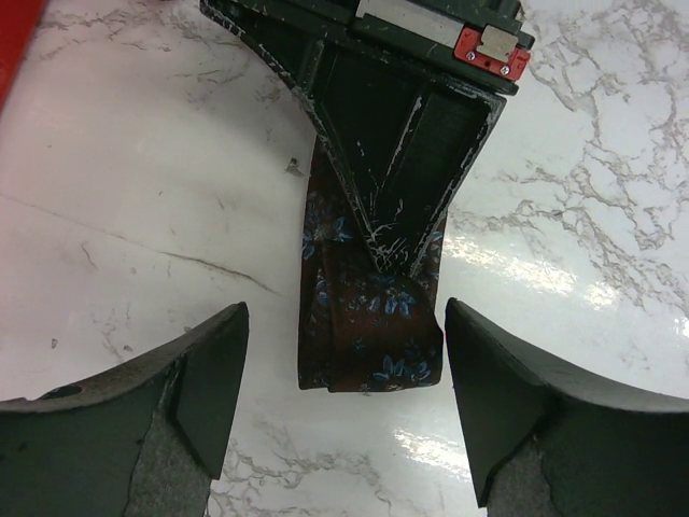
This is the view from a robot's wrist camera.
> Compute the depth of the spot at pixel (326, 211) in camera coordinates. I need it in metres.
0.177 meters
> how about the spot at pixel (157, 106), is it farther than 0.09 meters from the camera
yes
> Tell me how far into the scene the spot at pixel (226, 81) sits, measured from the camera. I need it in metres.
0.191 meters
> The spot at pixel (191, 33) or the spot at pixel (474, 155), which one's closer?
the spot at pixel (474, 155)
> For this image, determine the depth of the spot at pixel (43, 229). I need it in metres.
0.185 meters
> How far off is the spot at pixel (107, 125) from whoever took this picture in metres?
0.189 meters
